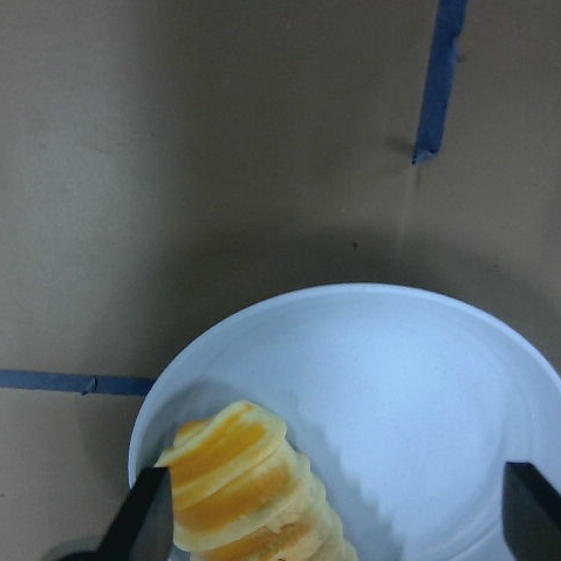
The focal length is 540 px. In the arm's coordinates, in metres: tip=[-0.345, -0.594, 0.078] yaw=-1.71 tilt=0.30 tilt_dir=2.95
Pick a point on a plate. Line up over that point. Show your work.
Plate: pixel (408, 394)
Spot straight below the gripper: (320, 339)
Gap right in the image ~ 0.040 m
Gap up in the image ~ -0.029 m
Image right, in the arm's axes = (cos(yaw), sin(yaw)) = (cos(-1.71), sin(-1.71)) = (-0.139, -0.990)
Image up, in the arm's axes = (-sin(yaw), cos(yaw)) = (0.990, -0.139)
Move = gap right * image right + gap up * image up = 0.040 * (-0.139, -0.990) + (-0.029) * (0.990, -0.139) = (-0.034, -0.036) m
Target = tip + move = (-0.345, -0.594) + (-0.034, -0.036) = (-0.379, -0.630) m
Distance to move = sqrt((-0.034)**2 + (-0.036)**2) = 0.050 m
Lined up before moving (within 0.02 m)? 0.050 >= 0.02, so no
